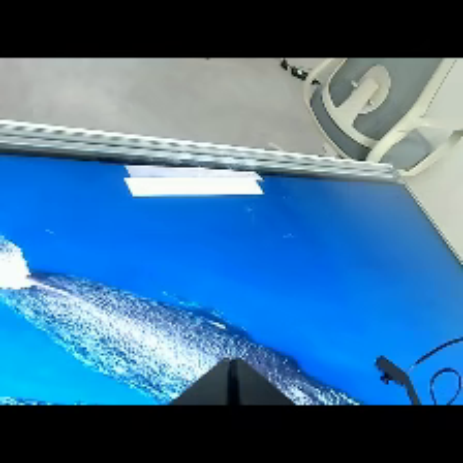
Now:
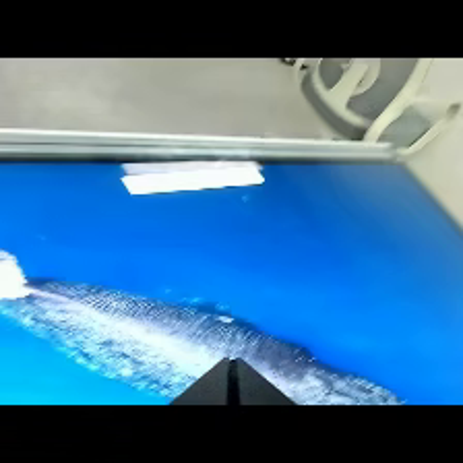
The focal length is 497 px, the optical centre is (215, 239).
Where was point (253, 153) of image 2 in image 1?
[257, 164]
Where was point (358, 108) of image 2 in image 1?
[364, 127]
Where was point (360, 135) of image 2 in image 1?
[364, 155]
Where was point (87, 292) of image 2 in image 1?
[89, 288]
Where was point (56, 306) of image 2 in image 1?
[58, 300]
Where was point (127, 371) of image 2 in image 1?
[120, 368]
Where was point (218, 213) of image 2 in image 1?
[219, 221]
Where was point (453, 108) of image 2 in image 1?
[457, 134]
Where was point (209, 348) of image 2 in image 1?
[203, 352]
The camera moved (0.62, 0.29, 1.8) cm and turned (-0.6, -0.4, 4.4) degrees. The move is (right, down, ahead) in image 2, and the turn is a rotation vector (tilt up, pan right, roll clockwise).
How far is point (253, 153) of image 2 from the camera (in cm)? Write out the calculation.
In image 1: (257, 164)
Lens distortion: small
Without the rotation = (257, 164) rotated by (0.6, 0.4, -4.4) degrees = (254, 155)
Shift in y = 155 − 153 = 2 px, too small to triangulate
Depth by eye ≈ 89.9 cm
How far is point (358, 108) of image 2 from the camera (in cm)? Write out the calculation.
In image 1: (364, 127)
Lens distortion: small
Without the rotation = (364, 127) rotated by (0.6, 0.4, -4.4) degrees = (359, 110)
Shift in y = 110 − 108 = 2 px, too small to triangulate
Depth by eye ≈ 142.4 cm
